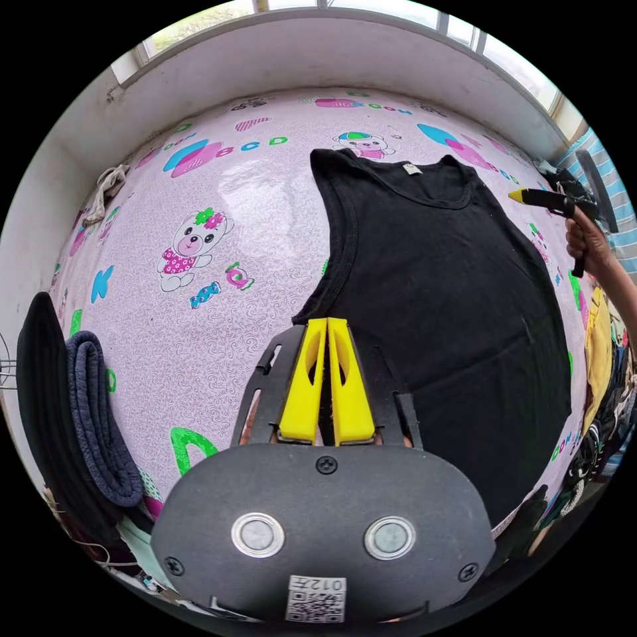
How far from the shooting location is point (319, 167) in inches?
10.64

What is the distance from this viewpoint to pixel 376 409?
0.225 ft

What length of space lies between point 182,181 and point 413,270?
0.556 meters

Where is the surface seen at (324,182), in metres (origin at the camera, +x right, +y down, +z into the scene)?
(0.007, -0.251, 0.273)

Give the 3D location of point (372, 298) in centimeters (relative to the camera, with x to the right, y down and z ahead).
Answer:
(6.7, -3.3, 23.5)

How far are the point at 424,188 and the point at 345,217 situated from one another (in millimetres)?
191

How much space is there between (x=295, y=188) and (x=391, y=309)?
0.267 m

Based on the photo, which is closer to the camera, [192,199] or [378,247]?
[378,247]

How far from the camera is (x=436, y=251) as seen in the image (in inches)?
9.61

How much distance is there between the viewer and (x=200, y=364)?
0.223 m

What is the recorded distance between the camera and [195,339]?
0.752ft

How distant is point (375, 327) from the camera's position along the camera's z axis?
228 millimetres

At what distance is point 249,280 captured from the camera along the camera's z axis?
246mm

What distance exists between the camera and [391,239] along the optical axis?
24.9cm

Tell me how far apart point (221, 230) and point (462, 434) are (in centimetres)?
49.1

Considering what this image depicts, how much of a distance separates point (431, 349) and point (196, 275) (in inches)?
14.08

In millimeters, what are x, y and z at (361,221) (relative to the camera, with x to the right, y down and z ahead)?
(63, -158, 256)

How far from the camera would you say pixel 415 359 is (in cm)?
21.8

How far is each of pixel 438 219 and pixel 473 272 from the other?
108 mm
